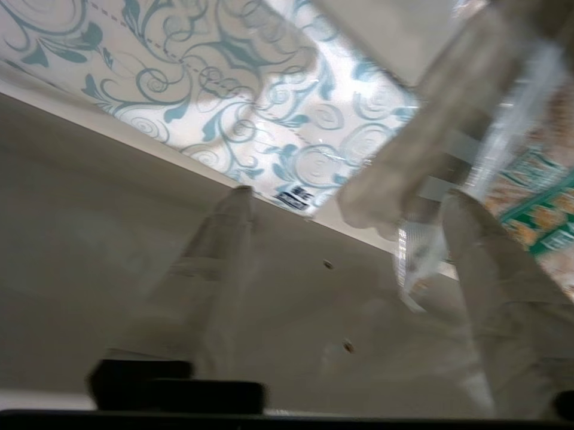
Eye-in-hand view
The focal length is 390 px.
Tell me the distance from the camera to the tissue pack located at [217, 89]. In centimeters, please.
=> 19.7
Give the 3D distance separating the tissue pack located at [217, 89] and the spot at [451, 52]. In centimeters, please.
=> 13.4
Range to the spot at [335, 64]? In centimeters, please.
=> 20.3
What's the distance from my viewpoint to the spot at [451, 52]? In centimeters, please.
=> 21.9
